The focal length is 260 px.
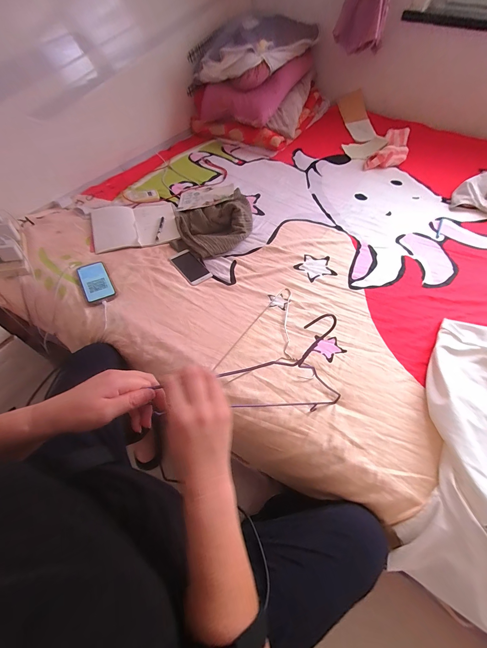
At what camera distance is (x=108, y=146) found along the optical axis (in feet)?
3.750

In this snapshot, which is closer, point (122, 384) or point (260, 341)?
point (122, 384)

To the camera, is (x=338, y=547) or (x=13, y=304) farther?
(x=13, y=304)

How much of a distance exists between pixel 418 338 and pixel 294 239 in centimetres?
47.7

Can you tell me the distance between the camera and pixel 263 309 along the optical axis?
732 millimetres

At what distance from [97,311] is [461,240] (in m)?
1.188

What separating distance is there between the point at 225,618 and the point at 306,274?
744 millimetres

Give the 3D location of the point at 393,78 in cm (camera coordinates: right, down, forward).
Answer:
(72.9, -119.0, 127.1)

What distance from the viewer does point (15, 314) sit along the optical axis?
79.7cm

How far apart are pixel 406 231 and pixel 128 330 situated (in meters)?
0.969

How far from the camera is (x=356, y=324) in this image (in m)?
0.707

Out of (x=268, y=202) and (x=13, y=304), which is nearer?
(x=13, y=304)

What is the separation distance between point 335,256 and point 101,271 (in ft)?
2.368

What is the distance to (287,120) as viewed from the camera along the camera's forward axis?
3.921 feet

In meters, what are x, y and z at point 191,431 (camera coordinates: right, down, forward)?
(-0.057, 0.116, 0.283)

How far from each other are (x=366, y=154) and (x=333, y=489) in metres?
1.361

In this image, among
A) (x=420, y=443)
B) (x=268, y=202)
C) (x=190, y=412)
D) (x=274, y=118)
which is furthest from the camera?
(x=274, y=118)

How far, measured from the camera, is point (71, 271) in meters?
0.764

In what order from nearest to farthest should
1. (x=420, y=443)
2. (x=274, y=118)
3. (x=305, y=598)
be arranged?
(x=305, y=598)
(x=420, y=443)
(x=274, y=118)

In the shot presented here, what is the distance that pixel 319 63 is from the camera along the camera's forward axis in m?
1.271

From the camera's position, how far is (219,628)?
237 mm

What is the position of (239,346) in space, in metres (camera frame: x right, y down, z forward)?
(-0.010, 0.057, 0.658)

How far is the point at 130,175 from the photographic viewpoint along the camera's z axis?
107.6cm
